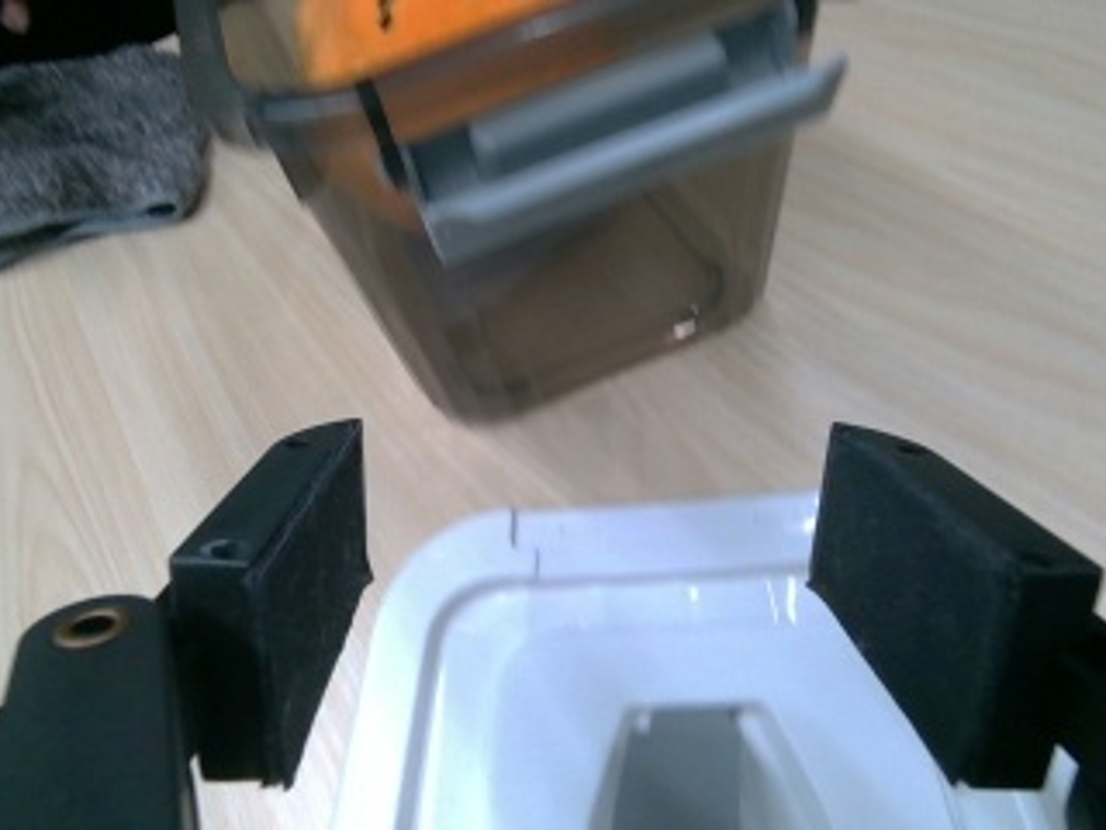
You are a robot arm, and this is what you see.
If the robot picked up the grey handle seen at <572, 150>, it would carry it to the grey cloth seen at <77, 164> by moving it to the left in the frame.
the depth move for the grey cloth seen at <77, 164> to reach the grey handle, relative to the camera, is closer
